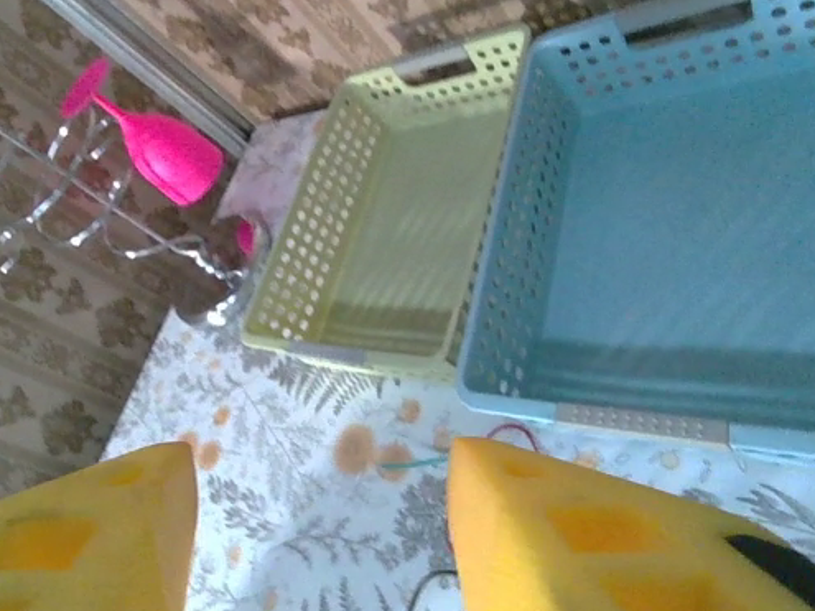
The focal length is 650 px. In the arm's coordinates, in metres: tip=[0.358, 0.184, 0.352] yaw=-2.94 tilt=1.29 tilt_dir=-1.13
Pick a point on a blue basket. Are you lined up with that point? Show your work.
Blue basket: at (656, 292)
Where the gripper would land if it went straight down: below the picture
Error right in the picture ≈ 0.021 m
Error up in the picture ≈ 0.215 m
Picture right, in the arm's axes = (cos(yaw), sin(yaw)) = (cos(-2.94), sin(-2.94)) = (-0.980, -0.200)
Picture up, in the arm's axes = (-sin(yaw), cos(yaw)) = (0.200, -0.980)
Move = error right × picture right + error up × picture up = 0.021 × (-0.980, -0.200) + 0.215 × (0.200, -0.980) = (0.022, -0.215) m
New position = tip + move = (0.358, 0.184) + (0.022, -0.215) = (0.380, -0.031) m
Distance to move = √(0.022² + (-0.215)²) = 0.216 m
Lined up (within 0.02 m)? 0.216 ≥ 0.02, so no
